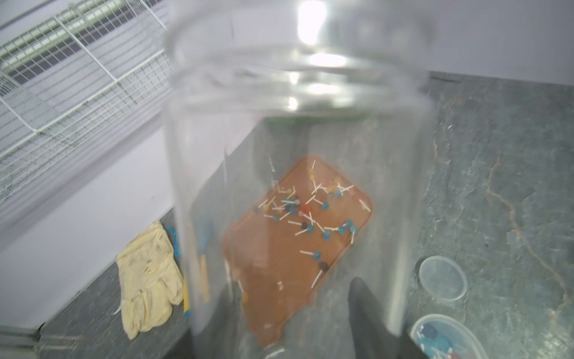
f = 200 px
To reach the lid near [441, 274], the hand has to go right.
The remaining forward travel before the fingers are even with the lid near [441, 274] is 13.8 centimeters.
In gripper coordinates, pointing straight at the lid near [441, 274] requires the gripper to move down.
